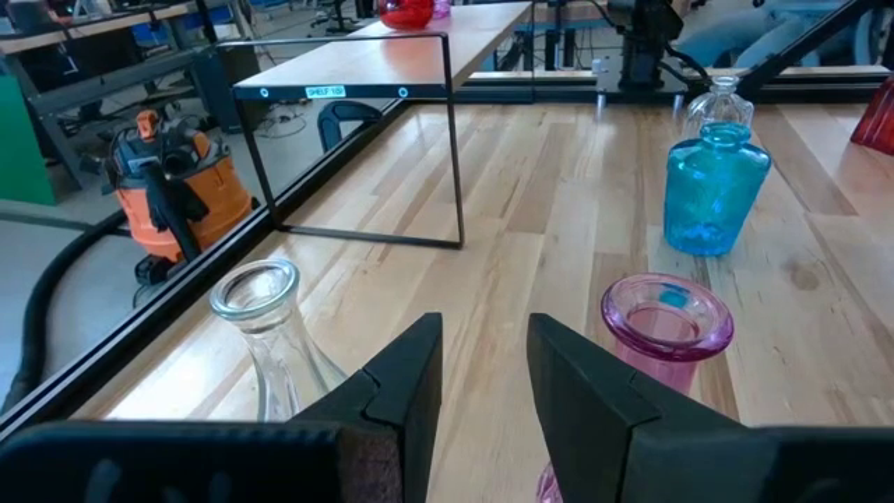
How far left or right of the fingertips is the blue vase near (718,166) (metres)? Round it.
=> right: 0.19
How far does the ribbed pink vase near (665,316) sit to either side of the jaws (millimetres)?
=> right: 52
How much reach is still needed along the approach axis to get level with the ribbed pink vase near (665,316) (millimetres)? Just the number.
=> 20
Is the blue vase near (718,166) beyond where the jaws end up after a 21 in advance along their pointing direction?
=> nope
